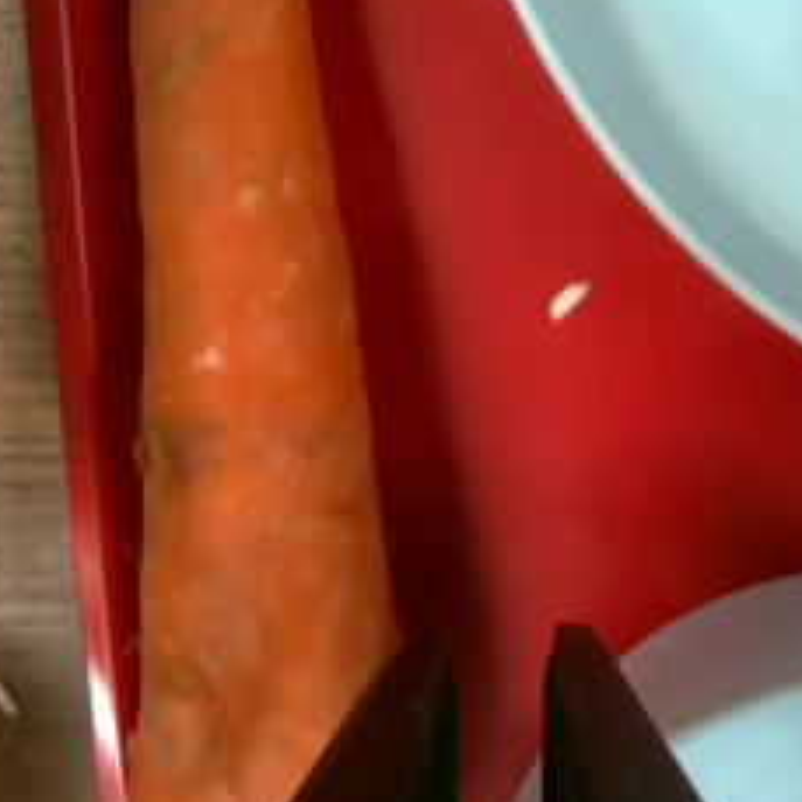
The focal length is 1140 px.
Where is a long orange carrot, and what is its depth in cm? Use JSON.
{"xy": [271, 639], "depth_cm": 12.4}
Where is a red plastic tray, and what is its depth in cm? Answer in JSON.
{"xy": [635, 464], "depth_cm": 15.1}
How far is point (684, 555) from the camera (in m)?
0.153
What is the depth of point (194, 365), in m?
0.125
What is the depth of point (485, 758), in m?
0.160
